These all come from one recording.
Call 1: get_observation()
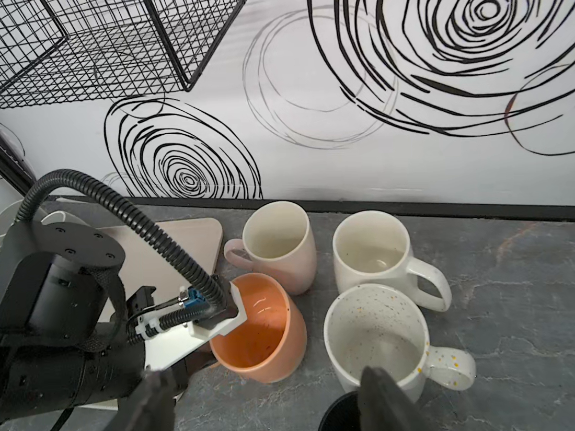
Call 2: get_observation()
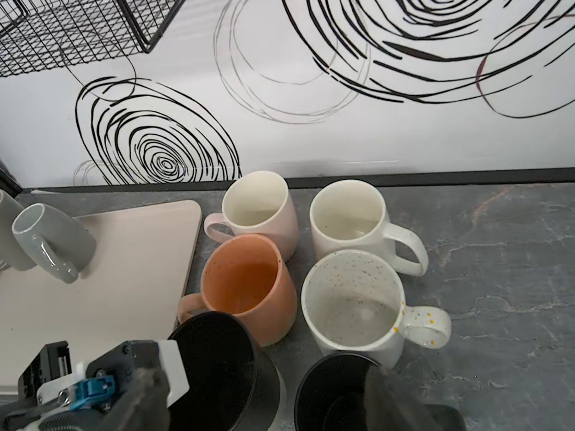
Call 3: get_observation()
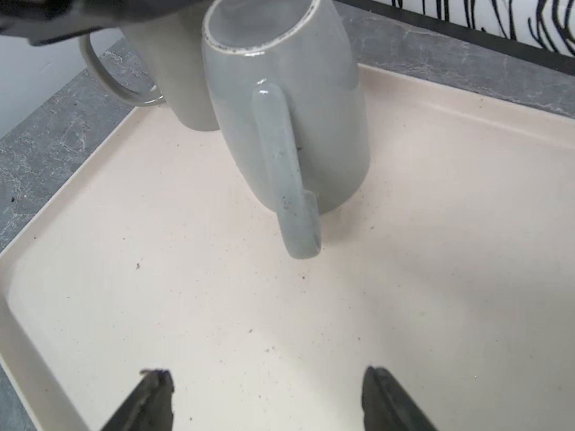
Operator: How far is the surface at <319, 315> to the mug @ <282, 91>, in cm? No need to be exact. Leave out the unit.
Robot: 11
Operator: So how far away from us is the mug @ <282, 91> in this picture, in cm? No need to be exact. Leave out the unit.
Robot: 14
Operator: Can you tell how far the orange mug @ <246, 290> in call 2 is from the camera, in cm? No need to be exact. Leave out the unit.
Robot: 43
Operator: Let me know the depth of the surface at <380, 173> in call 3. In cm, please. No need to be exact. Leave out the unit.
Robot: 21
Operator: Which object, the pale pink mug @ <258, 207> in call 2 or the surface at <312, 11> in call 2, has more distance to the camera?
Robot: pale pink mug @ <258, 207> in call 2
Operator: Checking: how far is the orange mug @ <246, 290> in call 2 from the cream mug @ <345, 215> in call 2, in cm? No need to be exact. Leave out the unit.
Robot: 15
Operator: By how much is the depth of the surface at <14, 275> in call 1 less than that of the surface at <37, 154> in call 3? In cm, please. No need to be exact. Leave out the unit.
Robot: 11
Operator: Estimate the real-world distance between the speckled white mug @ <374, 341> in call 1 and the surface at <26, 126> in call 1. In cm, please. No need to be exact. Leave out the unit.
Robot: 74
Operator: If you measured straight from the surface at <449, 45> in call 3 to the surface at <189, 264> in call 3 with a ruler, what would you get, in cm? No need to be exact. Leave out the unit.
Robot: 23
